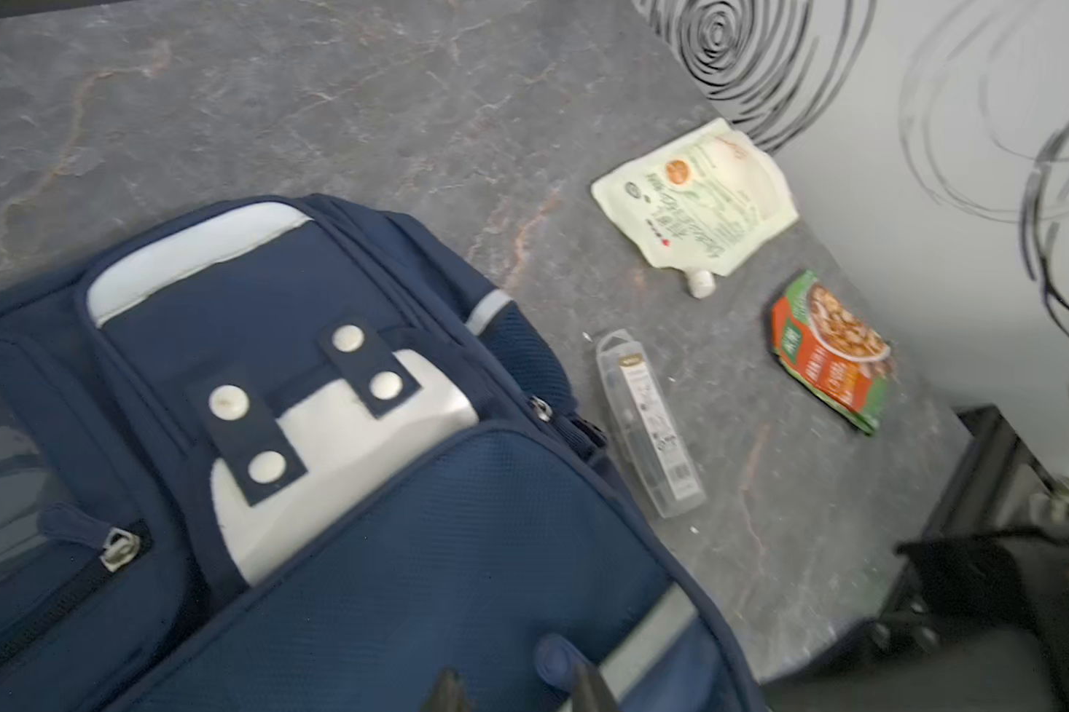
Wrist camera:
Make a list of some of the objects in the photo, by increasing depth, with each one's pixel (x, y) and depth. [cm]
- clear plastic case: [645, 424]; 36.8 cm
- orange green food packet: [832, 351]; 48.5 cm

